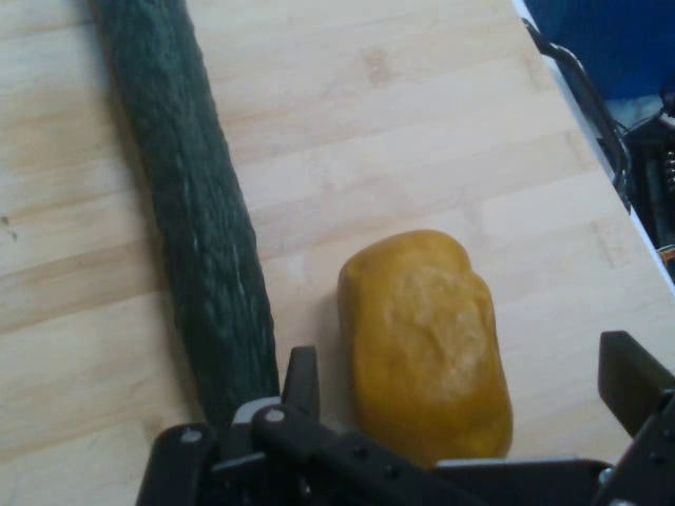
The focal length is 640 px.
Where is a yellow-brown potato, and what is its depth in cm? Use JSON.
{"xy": [427, 343], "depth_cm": 21.7}
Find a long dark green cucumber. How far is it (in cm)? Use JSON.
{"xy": [195, 221], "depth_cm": 23.9}
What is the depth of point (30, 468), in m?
0.23
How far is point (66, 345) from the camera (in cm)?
24.7
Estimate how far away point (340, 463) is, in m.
0.11
